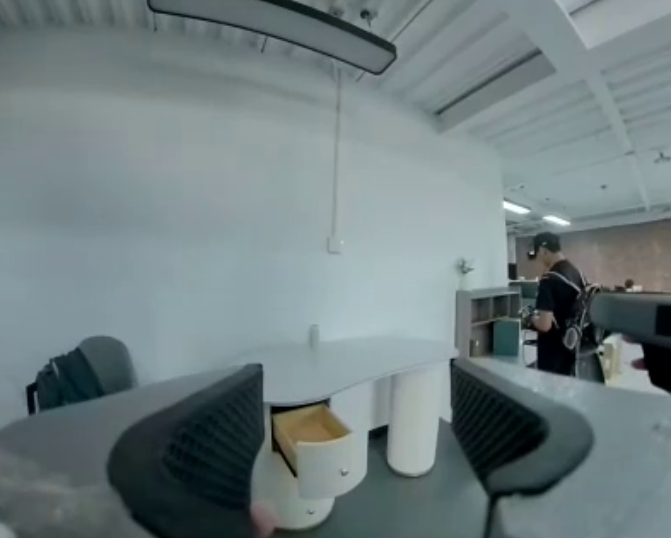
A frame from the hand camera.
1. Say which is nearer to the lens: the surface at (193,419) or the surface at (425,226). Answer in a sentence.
From the camera's viewpoint, the closer of the surface at (193,419) and the surface at (425,226) is the surface at (193,419).
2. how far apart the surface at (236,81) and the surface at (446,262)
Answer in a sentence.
The actual distance between the surface at (236,81) and the surface at (446,262) is close to 1.9 m.
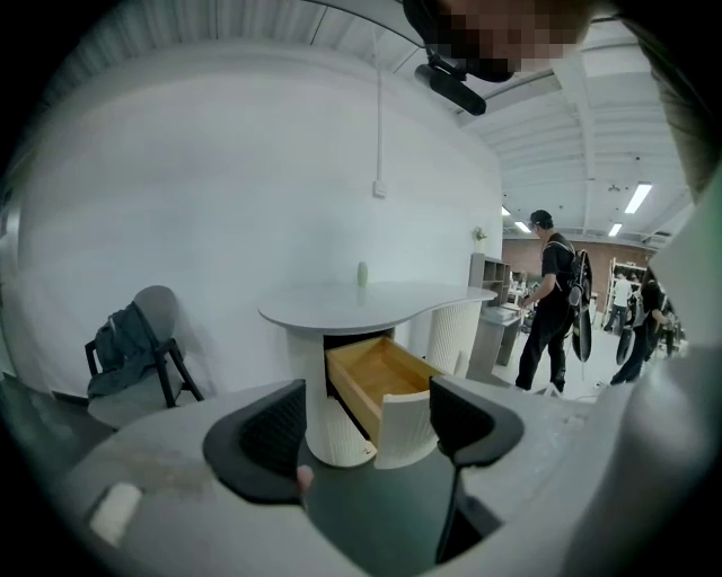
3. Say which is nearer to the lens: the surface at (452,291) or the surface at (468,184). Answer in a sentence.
From the camera's viewpoint, the closer of the surface at (452,291) and the surface at (468,184) is the surface at (452,291).
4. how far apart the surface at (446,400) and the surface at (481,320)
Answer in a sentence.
The actual distance between the surface at (446,400) and the surface at (481,320) is close to 1.7 m.
